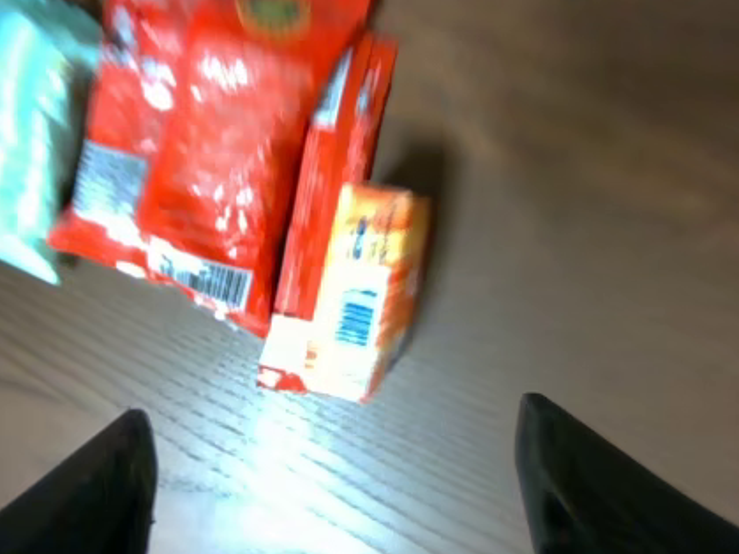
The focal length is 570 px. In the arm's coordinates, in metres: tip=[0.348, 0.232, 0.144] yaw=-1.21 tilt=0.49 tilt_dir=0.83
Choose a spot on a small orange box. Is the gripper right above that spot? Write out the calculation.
Small orange box: at (330, 351)
Where the gripper would land: (396, 342)
Gap right in the picture ≈ -0.021 m
Gap up in the picture ≈ -0.003 m
Picture right, in the arm's axes = (cos(yaw), sin(yaw)) = (cos(-1.21), sin(-1.21)) = (0.353, -0.936)
Picture up, in the arm's axes = (-sin(yaw), cos(yaw)) = (0.936, 0.353)
Move = gap right × picture right + gap up × picture up = -0.021 × (0.353, -0.936) + (-0.003) × (0.936, 0.353) = (-0.010, 0.019) m
New position = tip + move = (0.348, 0.232) + (-0.010, 0.019) = (0.338, 0.251) m
Distance to move = √((-0.010)² + 0.019²) = 0.021 m
Lined up (within 0.02 m)? 0.021 ≥ 0.02, so no
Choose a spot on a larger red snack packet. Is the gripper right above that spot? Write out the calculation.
Larger red snack packet: at (267, 39)
Where the gripper would land: (396, 342)
Gap right in the picture ≈ -0.051 m
Gap up in the picture ≈ 0.113 m
Picture right, in the arm's axes = (cos(yaw), sin(yaw)) = (cos(-1.21), sin(-1.21)) = (0.353, -0.936)
Picture up, in the arm's axes = (-sin(yaw), cos(yaw)) = (0.936, 0.353)
Move = gap right × picture right + gap up × picture up = -0.051 × (0.353, -0.936) + 0.113 × (0.936, 0.353) = (0.088, 0.088) m
New position = tip + move = (0.348, 0.232) + (0.088, 0.088) = (0.436, 0.320) m
Distance to move = √(0.088² + 0.088²) = 0.124 m
Lined up (within 0.02 m)? 0.124 ≥ 0.02, so no
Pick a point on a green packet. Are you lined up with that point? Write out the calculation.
Green packet: at (7, 129)
Where the gripper would land: (396, 342)
Gap right in the picture ≈ -0.175 m
Gap up in the picture ≈ 0.085 m
Picture right, in the arm's axes = (cos(yaw), sin(yaw)) = (cos(-1.21), sin(-1.21)) = (0.353, -0.936)
Picture up, in the arm's axes = (-sin(yaw), cos(yaw)) = (0.936, 0.353)
Move = gap right × picture right + gap up × picture up = -0.175 × (0.353, -0.936) + 0.085 × (0.936, 0.353) = (0.018, 0.194) m
New position = tip + move = (0.348, 0.232) + (0.018, 0.194) = (0.366, 0.426) m
Distance to move = √(0.018² + 0.194²) = 0.195 m
Lined up (within 0.02 m)? 0.195 ≥ 0.02, so no
